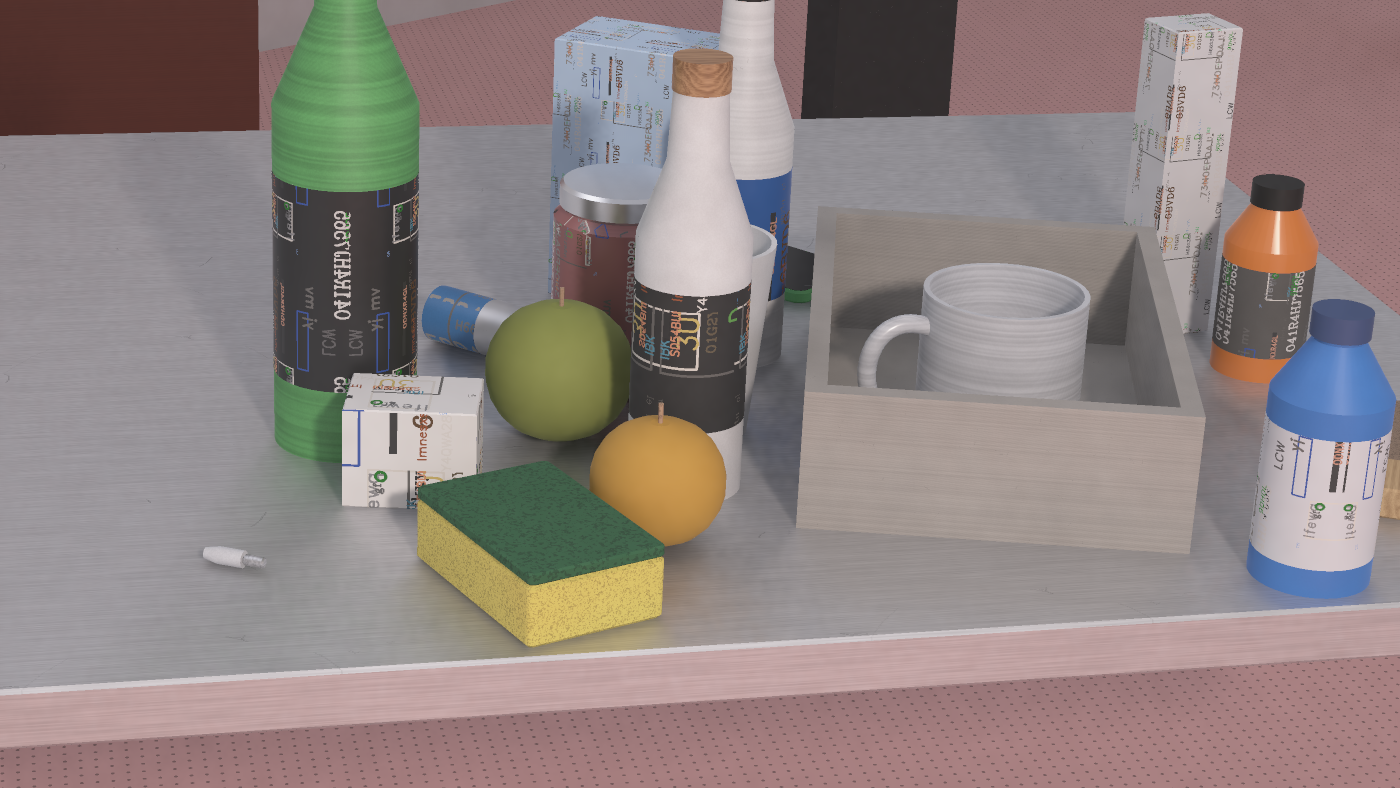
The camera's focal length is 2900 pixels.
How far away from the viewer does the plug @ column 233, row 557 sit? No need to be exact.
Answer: About 5 ft.
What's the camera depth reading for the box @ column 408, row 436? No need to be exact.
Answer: Roughly 5 ft from the viewpoint.
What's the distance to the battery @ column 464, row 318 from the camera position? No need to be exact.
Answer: About 5 ft.
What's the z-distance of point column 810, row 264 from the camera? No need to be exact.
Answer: 6 ft, roughly.
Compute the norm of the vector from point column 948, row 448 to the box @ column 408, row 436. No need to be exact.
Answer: Straight line: 1 ft.
